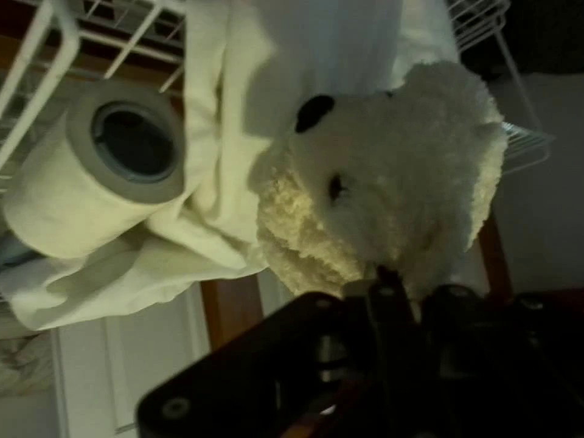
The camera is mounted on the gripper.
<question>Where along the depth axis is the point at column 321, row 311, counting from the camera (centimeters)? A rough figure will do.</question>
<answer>11 centimeters</answer>
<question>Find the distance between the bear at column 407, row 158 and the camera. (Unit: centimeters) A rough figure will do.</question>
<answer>14 centimeters</answer>
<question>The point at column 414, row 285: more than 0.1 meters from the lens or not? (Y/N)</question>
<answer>Y</answer>
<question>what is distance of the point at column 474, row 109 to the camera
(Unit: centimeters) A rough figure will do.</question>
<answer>15 centimeters</answer>
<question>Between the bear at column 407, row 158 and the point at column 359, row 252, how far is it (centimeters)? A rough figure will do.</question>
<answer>4 centimeters</answer>
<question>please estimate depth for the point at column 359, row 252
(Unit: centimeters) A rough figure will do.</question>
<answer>15 centimeters</answer>
